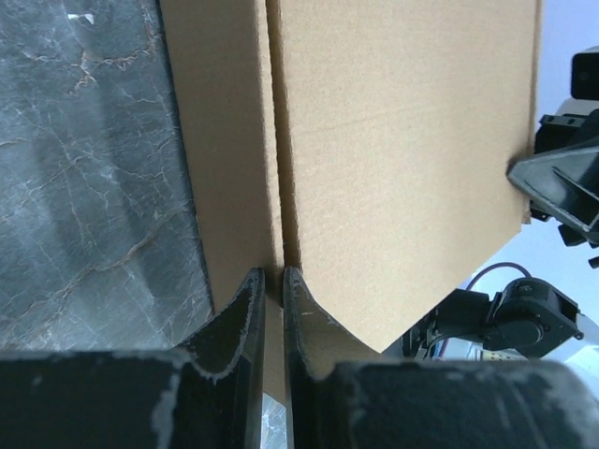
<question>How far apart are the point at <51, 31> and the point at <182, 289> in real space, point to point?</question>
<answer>Roughly 11.0 cm in a straight line.</answer>
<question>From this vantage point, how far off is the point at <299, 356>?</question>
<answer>Close to 7.1 cm.</answer>
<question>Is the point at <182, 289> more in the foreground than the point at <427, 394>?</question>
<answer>No</answer>
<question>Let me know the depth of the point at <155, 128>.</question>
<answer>16.1 cm.</answer>
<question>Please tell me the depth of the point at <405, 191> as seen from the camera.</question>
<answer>Approximately 19.8 cm.</answer>
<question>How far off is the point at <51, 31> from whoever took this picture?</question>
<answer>Estimated at 12.4 cm.</answer>
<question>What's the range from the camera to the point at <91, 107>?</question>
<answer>Approximately 13.7 cm.</answer>
